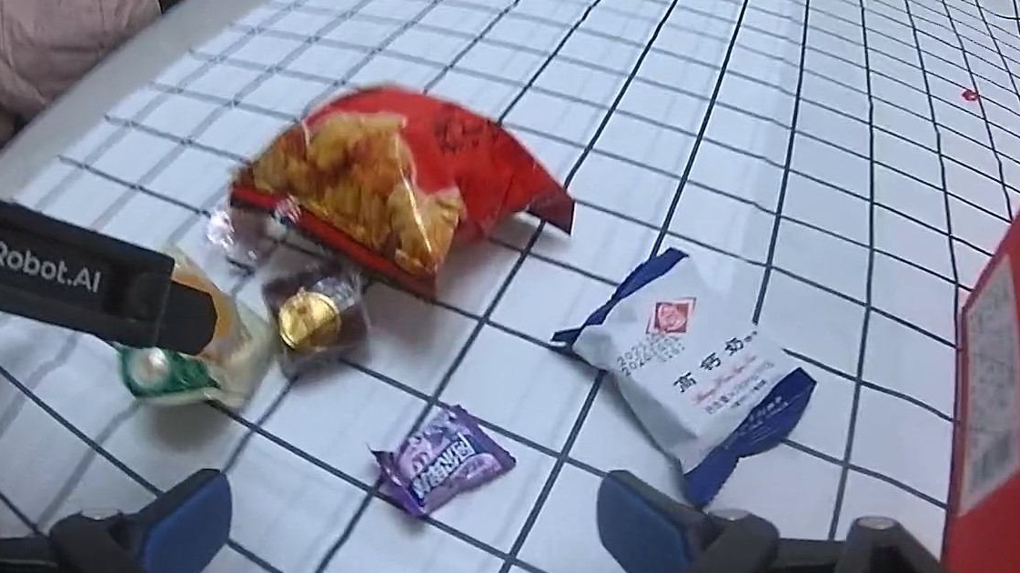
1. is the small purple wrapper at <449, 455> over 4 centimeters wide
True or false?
False.
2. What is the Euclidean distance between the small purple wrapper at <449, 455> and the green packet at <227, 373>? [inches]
3.1
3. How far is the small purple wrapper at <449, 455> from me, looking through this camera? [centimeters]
20.5
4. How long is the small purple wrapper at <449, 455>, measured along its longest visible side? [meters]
0.037
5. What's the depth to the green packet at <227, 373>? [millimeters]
220
